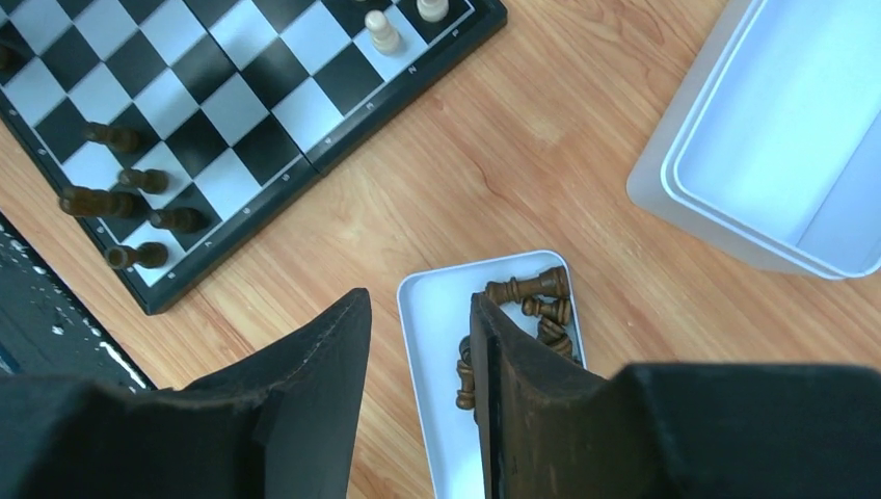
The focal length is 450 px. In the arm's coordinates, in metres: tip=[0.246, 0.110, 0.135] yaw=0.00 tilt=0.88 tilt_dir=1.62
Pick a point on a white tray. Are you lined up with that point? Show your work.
White tray: pixel (435, 291)
Spot straight below the gripper: (442, 276)
Gap right in the image: about -0.004 m
Gap up in the image: about -0.009 m
Image right, in the arm's axes = (cos(yaw), sin(yaw)) = (cos(0.00), sin(0.00)) = (1.000, 0.000)
Image up, in the arm's axes = (-sin(yaw), cos(yaw)) = (0.000, 1.000)
Move = gap right * image right + gap up * image up = -0.004 * (1.000, 0.000) + (-0.009) * (0.000, 1.000) = (-0.004, -0.009) m
New position = tip + move = (0.246, 0.110) + (-0.004, -0.009) = (0.242, 0.101) m
Length of the move = sqrt((-0.004)^2 + (-0.009)^2) = 0.010 m
Lined up (within 0.02 m)? 0.010 < 0.02, so yes
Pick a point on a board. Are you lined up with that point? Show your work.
Board: pixel (251, 85)
Spot straight below the gripper: (442, 276)
Gap right in the image: about -0.112 m
Gap up in the image: about 0.115 m
Image right, in the arm's axes = (cos(yaw), sin(yaw)) = (cos(0.00), sin(0.00)) = (1.000, 0.000)
Image up, in the arm's axes = (-sin(yaw), cos(yaw)) = (0.000, 1.000)
Move = gap right * image right + gap up * image up = -0.112 * (1.000, 0.000) + 0.115 * (0.000, 1.000) = (-0.112, 0.115) m
New position = tip + move = (0.246, 0.110) + (-0.112, 0.115) = (0.134, 0.225) m
Length of the move = sqrt((-0.112)^2 + 0.115^2) = 0.161 m
Lined up (within 0.02 m)? 0.161 >= 0.02, so no
